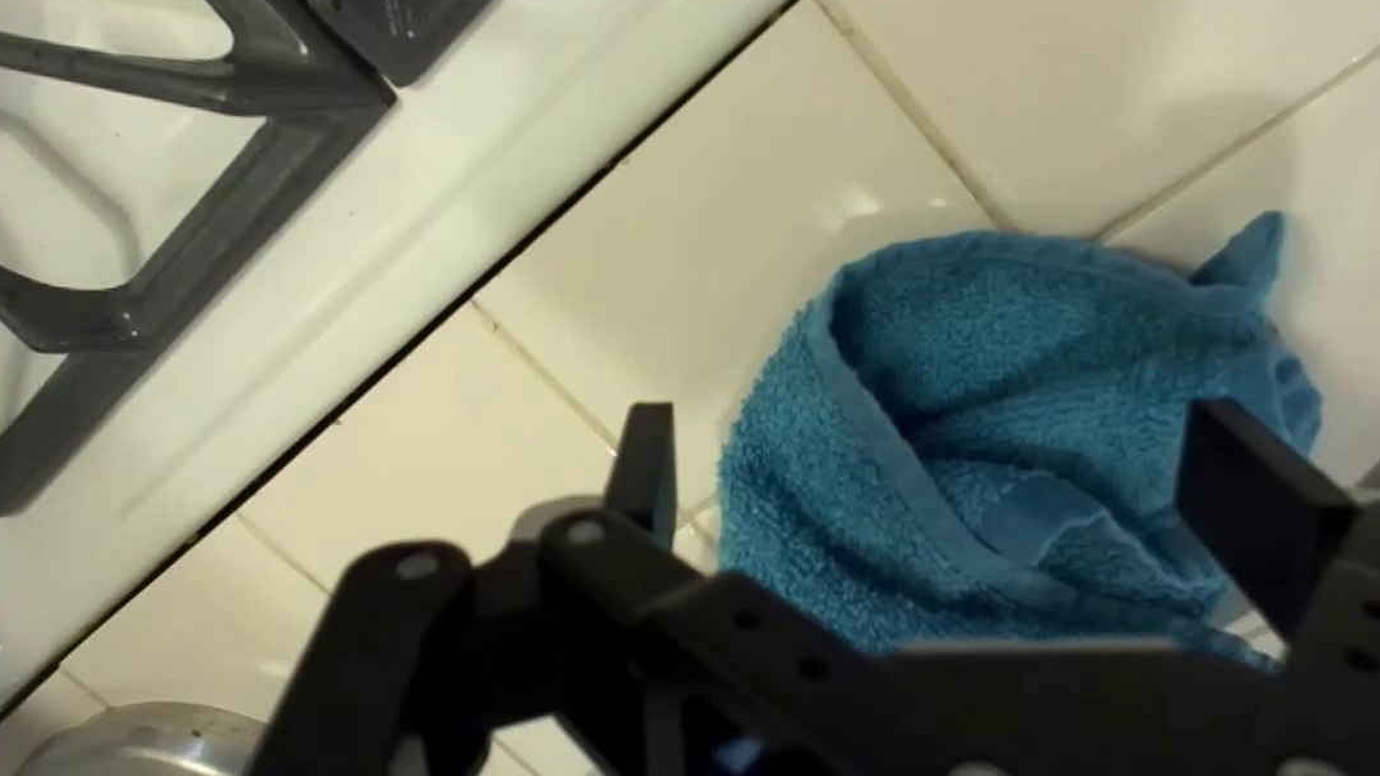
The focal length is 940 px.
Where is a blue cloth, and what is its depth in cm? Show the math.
Pixel: (952, 455)
Edge pixels: (734, 428), (1315, 436)
Size in the image = sqrt((1315 - 734)^2 + (436 - 428)^2) = 581 px
True size: about 12.3 cm
Distance = focal length * true size / size in the image = 940 * 12.3 / 581 = 19.9 cm
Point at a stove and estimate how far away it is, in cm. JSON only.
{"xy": [300, 58], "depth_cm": 21.2}
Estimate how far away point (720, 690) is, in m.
0.084
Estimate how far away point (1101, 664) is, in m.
0.094
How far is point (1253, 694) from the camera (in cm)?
8.8
